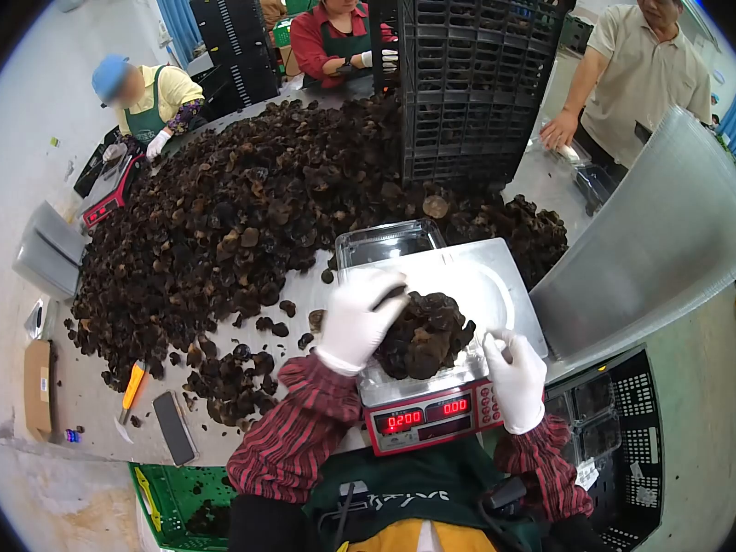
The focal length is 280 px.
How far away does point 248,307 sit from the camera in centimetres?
54.6

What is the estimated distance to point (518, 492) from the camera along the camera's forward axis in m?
0.218

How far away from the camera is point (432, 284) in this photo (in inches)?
16.50

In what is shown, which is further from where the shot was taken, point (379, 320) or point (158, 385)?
point (158, 385)

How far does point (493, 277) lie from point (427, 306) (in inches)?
5.73

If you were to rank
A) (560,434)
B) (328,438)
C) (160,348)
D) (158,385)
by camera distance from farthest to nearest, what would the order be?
1. (160,348)
2. (158,385)
3. (328,438)
4. (560,434)

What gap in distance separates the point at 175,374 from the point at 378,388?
50.1 cm

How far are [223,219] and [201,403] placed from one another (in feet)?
1.334

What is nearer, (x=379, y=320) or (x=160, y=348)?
(x=379, y=320)

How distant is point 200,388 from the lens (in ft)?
1.574

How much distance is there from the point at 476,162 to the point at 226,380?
0.688 meters

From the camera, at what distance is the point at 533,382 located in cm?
25.5

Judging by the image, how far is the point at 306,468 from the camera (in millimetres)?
269

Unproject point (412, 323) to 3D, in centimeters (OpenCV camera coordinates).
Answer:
(5.9, 6.3, 36.9)

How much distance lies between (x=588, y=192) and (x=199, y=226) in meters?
1.032

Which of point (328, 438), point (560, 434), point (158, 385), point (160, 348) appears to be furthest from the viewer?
point (160, 348)

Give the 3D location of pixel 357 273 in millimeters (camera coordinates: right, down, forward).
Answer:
(-12, -3, 324)

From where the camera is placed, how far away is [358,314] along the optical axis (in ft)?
0.933

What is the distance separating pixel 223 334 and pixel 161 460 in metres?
0.364

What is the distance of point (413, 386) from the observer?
367mm

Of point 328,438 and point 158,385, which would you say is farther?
point 158,385

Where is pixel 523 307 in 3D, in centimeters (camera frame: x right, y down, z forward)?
(25.0, 4.9, 40.2)

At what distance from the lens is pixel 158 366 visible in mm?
512
